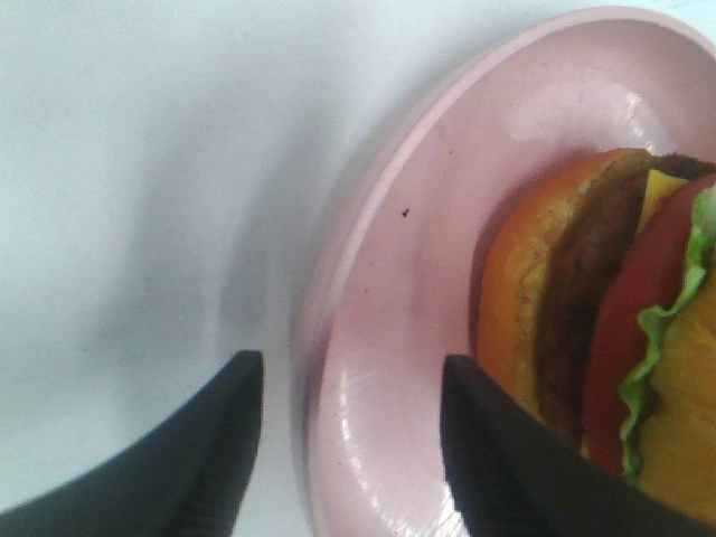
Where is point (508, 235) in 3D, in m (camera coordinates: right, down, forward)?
(0.042, -0.003, 0.157)

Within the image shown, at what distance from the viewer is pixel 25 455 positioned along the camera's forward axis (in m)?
0.12

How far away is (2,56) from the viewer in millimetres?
100

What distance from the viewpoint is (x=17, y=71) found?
0.10m

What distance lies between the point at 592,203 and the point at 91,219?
122mm

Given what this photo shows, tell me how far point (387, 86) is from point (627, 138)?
3.80 inches

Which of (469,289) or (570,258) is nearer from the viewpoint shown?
(570,258)

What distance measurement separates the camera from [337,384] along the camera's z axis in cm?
14.6

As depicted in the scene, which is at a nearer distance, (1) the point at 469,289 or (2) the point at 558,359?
(2) the point at 558,359

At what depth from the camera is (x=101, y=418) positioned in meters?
0.12

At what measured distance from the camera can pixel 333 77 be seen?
136 millimetres

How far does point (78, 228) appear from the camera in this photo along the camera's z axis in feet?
0.37

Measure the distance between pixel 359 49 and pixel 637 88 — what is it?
105mm

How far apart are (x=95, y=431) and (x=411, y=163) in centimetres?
9.8

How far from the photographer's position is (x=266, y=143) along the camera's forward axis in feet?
0.43

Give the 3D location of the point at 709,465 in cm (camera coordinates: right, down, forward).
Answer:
(7.4, 4.6, 11.9)

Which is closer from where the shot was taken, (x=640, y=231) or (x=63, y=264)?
(x=63, y=264)

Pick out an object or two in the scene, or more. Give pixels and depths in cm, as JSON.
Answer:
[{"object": "round pink plate", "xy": [392, 337], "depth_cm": 15.1}]
